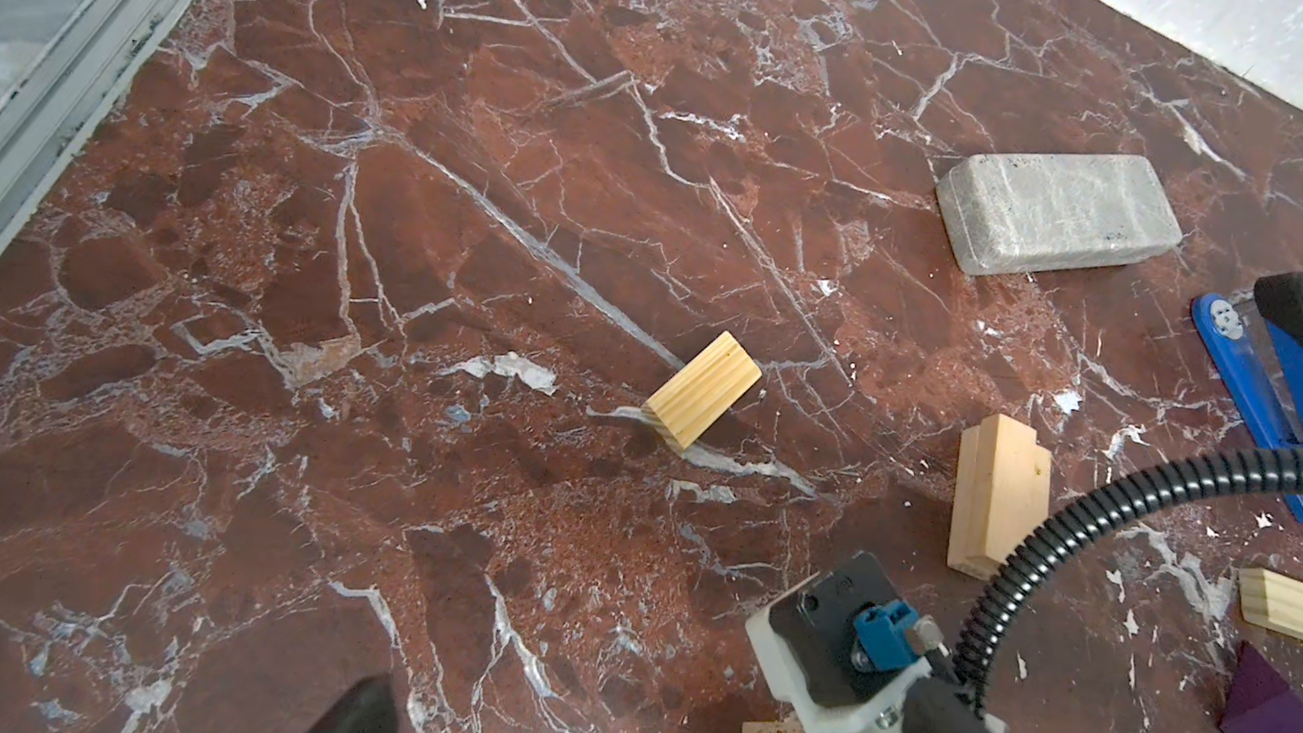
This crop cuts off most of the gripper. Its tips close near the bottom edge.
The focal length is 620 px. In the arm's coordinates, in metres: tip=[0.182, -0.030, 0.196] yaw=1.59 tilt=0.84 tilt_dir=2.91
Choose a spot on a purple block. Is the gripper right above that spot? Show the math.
Purple block: at (1268, 709)
Going straight down, the gripper lands at: (531, 646)
Offset right in the picture ~ 0.401 m
Offset up in the picture ~ -0.038 m
Picture right, in the arm's axes = (cos(yaw), sin(yaw)) = (cos(1.59), sin(1.59)) = (-0.019, 1.000)
Picture up, in the arm's axes = (-sin(yaw), cos(yaw)) = (-1.000, -0.019)
Move = offset right * picture right + offset up * picture up = 0.401 * (-0.019, 1.000) + (-0.038) * (-1.000, -0.019) = (0.030, 0.402) m
Target = tip + move = (0.182, -0.030) + (0.030, 0.402) = (0.212, 0.372) m
Distance to move = sqrt(0.030**2 + 0.402**2) = 0.403 m
Lined up (within 0.02 m)? 0.403 >= 0.02, so no
